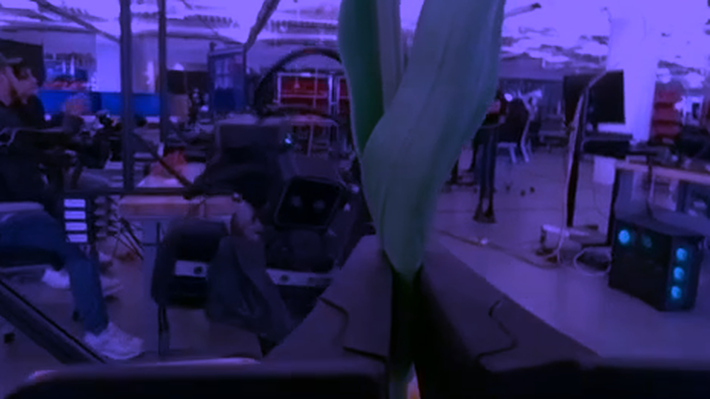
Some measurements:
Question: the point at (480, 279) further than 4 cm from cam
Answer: Yes.

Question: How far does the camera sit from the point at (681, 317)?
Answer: Around 291 cm.

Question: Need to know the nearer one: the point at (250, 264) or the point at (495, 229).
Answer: The point at (250, 264).

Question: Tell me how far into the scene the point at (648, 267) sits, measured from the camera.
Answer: Around 309 cm.

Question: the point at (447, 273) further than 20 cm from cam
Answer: No.

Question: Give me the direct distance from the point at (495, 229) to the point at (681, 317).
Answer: Around 181 cm.

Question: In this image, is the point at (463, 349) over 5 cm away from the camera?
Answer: Yes.

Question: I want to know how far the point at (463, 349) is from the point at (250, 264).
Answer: Around 28 cm.

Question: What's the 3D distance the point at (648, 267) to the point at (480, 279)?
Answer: Around 352 cm.

